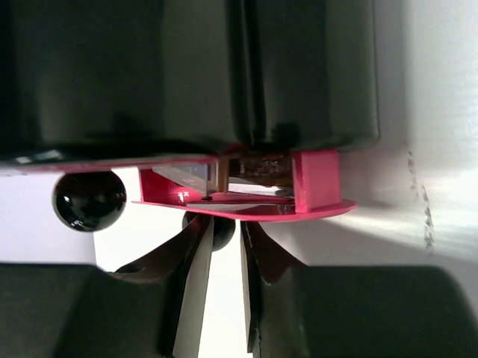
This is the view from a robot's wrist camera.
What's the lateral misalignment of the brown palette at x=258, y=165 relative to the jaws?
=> 1.4 centimeters to the right.
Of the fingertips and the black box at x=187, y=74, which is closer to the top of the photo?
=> The black box at x=187, y=74.
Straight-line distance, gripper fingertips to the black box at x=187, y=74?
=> Around 9.6 centimeters.
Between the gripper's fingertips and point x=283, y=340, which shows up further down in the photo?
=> Point x=283, y=340.
